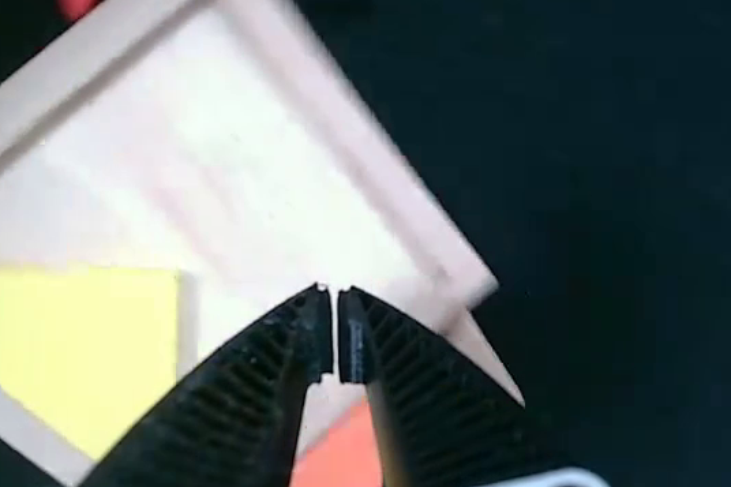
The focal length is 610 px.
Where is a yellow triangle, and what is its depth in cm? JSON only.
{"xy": [72, 347], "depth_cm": 15.5}
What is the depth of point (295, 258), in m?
0.17
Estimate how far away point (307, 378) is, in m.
0.12
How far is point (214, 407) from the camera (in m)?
0.10
